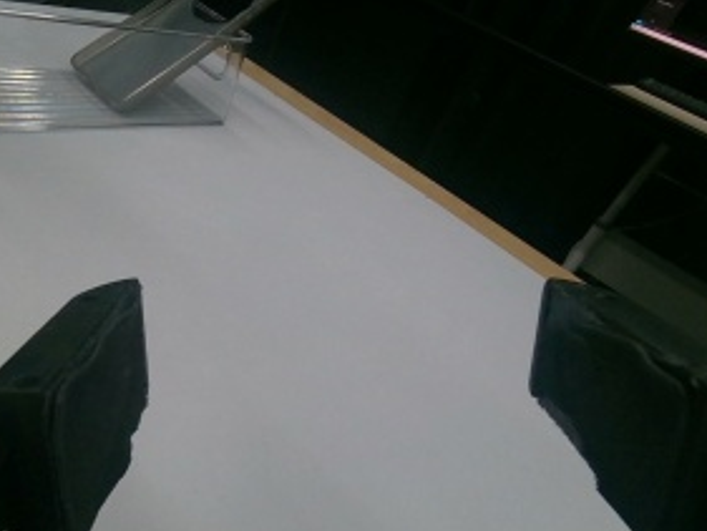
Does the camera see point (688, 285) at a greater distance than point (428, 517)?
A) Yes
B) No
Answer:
A) Yes
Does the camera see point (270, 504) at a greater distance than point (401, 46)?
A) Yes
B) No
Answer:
B) No
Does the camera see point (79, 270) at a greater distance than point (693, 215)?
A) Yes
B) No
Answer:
B) No
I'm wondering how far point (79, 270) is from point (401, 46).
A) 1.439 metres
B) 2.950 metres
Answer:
A) 1.439 metres
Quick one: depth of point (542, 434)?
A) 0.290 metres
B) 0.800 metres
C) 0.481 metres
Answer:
A) 0.290 metres
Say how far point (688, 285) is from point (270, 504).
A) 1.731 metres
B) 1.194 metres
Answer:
A) 1.731 metres
